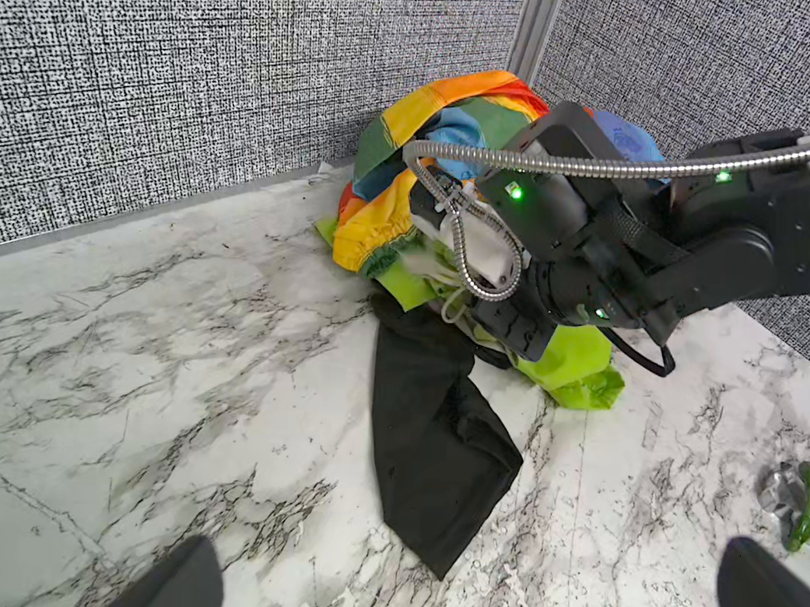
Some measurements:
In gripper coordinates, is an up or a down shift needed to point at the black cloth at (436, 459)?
It's down.

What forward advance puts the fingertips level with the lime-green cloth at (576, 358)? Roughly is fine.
That'd be 31 cm.

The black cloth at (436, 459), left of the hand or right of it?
Should be left.

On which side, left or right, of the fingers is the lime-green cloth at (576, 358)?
Right!

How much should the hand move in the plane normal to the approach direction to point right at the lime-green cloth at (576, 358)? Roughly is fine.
Go 10 cm right and 18 cm down.

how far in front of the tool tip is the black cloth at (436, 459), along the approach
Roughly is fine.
Roughly 24 cm ahead of the tips.

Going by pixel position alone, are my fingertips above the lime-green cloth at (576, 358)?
No.

